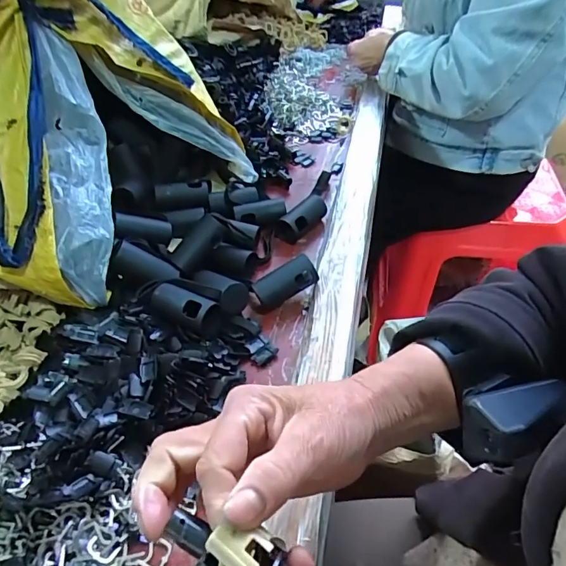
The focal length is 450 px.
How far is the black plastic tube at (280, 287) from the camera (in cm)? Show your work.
Edges: (252, 306), (315, 268)
True span ≈ 7.0 cm
Apparent span = √((315 − 252)² + (306 − 268)²) = 74 px
Depth = focal length × true span / apparent span = 450 × 7.0 / 74 = 42.6 cm
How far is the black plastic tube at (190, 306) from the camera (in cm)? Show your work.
Edges: (150, 295), (220, 324)
True span ≈ 6.7 cm
Apparent span = √((220 − 150)² + (324 − 295)²) = 76 px
Depth = focal length × true span / apparent span = 450 × 6.7 / 76 = 39.7 cm
